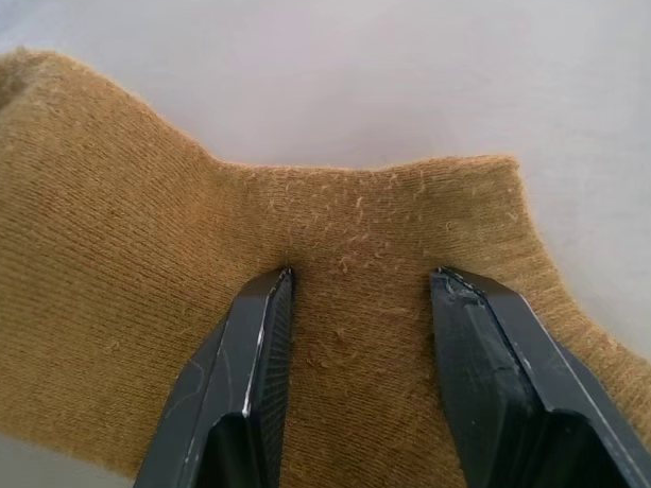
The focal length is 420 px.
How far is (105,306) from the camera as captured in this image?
0.293 ft

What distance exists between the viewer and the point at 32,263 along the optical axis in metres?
0.09

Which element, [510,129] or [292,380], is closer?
[292,380]

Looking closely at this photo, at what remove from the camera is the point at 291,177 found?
0.336 ft

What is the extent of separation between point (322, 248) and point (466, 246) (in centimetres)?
3.3

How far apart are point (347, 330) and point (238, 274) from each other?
0.094ft

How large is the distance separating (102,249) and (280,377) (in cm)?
4.8

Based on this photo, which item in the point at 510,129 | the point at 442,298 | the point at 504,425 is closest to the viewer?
the point at 504,425

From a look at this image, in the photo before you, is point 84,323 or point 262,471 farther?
point 84,323

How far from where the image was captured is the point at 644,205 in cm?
11.8

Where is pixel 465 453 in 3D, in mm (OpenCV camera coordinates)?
(24, 36, 71)

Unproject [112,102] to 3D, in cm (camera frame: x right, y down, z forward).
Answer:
(-4.9, -3.3, 9.5)

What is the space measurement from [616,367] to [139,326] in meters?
0.10

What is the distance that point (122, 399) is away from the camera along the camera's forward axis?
0.09 meters

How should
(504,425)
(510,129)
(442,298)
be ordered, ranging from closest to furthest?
(504,425)
(442,298)
(510,129)

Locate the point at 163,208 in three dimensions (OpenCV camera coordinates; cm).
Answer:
(-3.7, -0.8, 9.5)

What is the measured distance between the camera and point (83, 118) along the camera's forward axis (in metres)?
0.09

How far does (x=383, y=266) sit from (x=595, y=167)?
0.08 meters

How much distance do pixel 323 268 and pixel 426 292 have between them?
0.02 meters

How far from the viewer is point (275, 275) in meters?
0.09

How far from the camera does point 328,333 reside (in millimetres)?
94

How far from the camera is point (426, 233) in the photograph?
0.10 meters

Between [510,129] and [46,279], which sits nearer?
[46,279]
